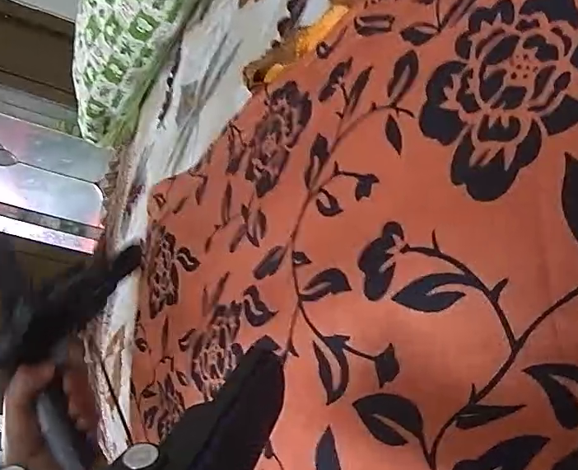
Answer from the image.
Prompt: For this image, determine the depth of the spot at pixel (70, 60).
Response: 122.4 centimetres

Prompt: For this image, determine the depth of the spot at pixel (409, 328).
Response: 15.4 centimetres

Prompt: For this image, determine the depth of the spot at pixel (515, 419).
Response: 11.6 centimetres

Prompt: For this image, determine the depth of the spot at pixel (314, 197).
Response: 22.1 centimetres

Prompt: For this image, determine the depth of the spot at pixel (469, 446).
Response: 12.6 centimetres

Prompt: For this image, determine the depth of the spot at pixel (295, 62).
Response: 30.7 centimetres

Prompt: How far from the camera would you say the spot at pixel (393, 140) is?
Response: 18.1 centimetres

